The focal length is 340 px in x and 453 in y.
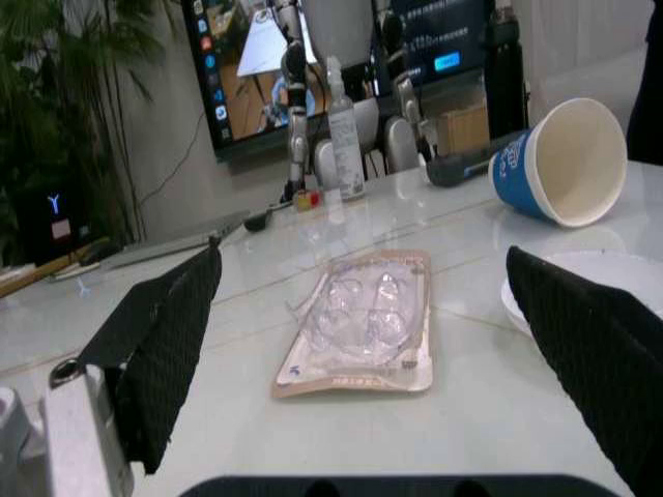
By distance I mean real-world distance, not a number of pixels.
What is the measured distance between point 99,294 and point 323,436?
1.900 feet

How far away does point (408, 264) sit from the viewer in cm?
34.3

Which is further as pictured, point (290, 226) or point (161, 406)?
point (290, 226)

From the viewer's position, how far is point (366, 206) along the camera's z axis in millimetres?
626

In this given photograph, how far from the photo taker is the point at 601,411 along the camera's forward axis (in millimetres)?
81

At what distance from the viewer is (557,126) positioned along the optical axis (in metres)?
0.319

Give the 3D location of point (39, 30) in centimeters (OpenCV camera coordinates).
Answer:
(-161.1, -93.2, 187.9)

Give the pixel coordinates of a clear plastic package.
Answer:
[362, 327]

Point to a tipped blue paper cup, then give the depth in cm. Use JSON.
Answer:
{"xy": [565, 161], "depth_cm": 32.6}

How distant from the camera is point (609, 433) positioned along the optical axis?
0.079 m

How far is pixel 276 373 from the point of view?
25.3 cm

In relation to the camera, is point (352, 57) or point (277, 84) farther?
point (277, 84)

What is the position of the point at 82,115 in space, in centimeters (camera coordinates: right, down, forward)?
(-170.0, -71.0, 232.3)

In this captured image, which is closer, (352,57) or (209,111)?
(352,57)

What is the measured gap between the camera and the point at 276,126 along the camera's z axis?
240.1cm

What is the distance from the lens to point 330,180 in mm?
969

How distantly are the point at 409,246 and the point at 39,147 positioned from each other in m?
2.648

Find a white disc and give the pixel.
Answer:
(580, 273)

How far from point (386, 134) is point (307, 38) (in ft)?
1.060

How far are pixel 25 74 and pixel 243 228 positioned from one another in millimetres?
2392
